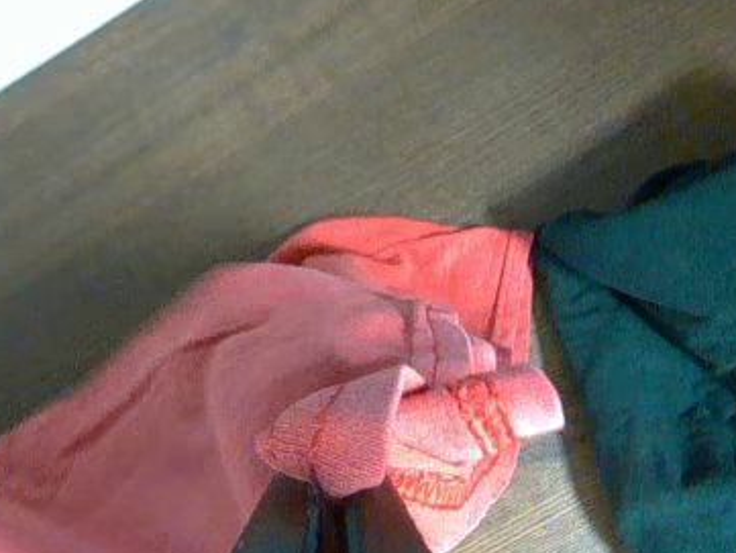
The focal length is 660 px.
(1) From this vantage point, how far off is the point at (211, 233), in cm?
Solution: 44.5 centimetres.
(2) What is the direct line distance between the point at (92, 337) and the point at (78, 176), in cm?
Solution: 11.8 centimetres.
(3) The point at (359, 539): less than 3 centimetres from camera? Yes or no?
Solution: No.
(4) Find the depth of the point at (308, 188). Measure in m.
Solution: 0.443 metres.
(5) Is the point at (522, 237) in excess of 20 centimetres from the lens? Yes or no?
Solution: Yes.
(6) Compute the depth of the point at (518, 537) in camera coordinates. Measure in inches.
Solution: 15.6 inches.
